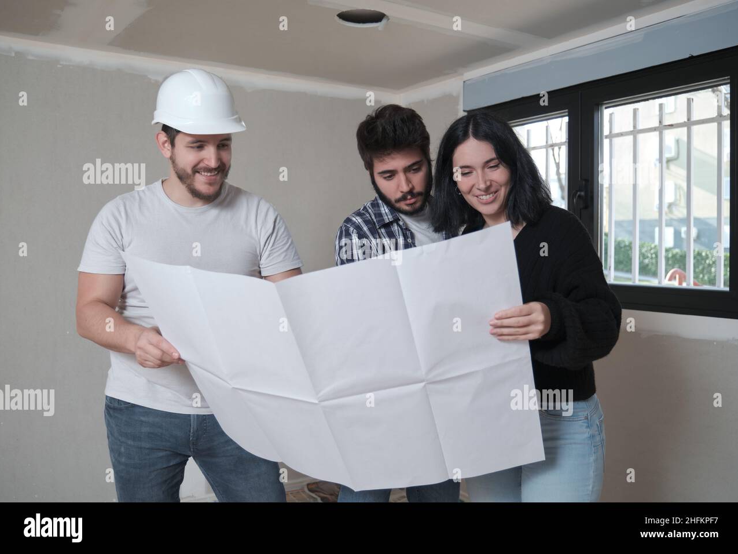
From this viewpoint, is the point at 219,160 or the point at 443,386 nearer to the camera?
the point at 443,386

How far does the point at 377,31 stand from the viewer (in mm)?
2514

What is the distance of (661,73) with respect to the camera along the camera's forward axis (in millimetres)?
2357

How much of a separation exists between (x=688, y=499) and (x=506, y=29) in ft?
6.60

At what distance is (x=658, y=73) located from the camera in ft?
7.76

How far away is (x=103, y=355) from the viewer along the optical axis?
9.45 ft

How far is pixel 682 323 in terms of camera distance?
2379 mm

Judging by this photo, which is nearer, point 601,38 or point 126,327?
point 126,327

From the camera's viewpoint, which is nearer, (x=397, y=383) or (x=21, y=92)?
(x=397, y=383)

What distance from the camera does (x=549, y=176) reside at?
312 centimetres

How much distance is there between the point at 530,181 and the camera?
1.24 metres

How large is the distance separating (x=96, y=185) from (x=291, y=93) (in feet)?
3.77

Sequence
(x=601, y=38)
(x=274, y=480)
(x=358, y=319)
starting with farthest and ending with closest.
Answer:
(x=601, y=38) > (x=274, y=480) > (x=358, y=319)

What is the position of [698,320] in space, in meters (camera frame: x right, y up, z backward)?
(1.27, -0.17, -2.32)

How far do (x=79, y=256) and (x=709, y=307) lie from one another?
2720 mm

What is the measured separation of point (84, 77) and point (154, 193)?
172cm

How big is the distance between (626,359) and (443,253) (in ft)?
6.60

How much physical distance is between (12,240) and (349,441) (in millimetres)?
2395

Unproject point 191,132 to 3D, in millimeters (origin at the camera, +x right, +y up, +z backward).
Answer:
(-387, 314, -1317)

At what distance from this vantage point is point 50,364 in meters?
2.79

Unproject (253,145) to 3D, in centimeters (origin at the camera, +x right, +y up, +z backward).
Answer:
(-62, 70, -323)

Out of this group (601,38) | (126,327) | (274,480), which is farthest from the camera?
(601,38)

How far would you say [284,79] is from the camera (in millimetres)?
3310
